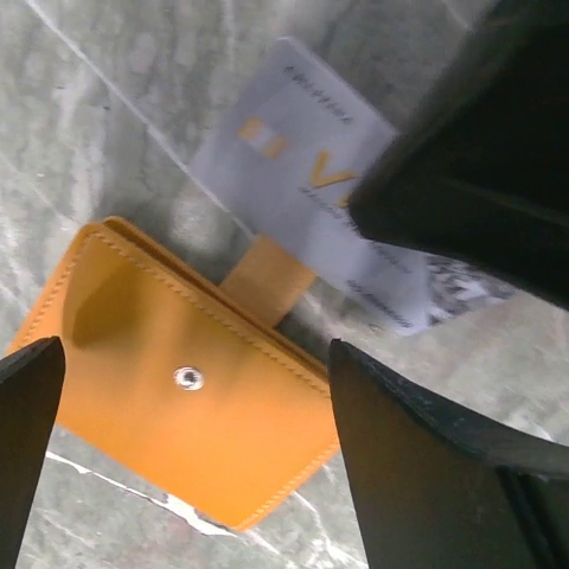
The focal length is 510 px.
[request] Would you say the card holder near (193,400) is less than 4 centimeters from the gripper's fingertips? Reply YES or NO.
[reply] YES
